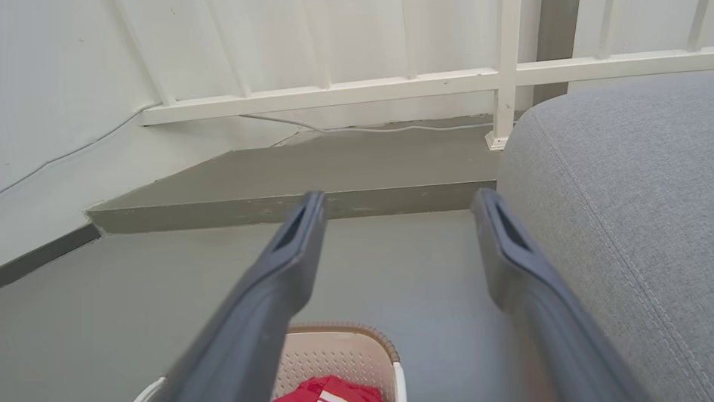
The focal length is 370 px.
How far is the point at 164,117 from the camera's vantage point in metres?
0.898

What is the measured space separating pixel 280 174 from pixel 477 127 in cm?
52.2

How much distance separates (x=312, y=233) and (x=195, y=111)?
0.894 m

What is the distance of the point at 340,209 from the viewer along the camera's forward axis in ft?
2.755

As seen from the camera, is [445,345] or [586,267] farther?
[445,345]

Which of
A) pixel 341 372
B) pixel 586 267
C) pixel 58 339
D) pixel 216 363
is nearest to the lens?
pixel 216 363

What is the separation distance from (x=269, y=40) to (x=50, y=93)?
1.621 ft

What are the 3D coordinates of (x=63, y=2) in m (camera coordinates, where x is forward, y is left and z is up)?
(0.732, 0.590, 0.397)

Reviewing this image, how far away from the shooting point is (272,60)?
1.009 meters

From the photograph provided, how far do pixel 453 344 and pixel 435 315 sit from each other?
0.058 m

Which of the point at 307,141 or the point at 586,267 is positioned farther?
the point at 307,141

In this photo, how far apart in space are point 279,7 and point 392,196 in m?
0.573

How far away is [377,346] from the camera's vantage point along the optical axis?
1.468ft

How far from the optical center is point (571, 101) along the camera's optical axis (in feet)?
1.393

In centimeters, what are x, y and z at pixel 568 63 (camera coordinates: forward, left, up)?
(72.4, -44.8, 29.0)

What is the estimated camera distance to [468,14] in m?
0.878

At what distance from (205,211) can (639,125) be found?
0.842 meters

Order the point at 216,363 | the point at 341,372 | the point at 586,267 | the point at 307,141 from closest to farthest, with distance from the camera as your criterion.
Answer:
the point at 216,363, the point at 586,267, the point at 341,372, the point at 307,141

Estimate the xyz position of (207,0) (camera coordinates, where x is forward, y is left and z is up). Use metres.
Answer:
(0.722, 0.297, 0.399)

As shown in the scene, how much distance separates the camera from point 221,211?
88.2 centimetres

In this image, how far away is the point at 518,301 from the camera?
7.7 centimetres

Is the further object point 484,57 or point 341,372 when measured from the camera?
point 484,57

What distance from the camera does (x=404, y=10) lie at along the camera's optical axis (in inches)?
27.62
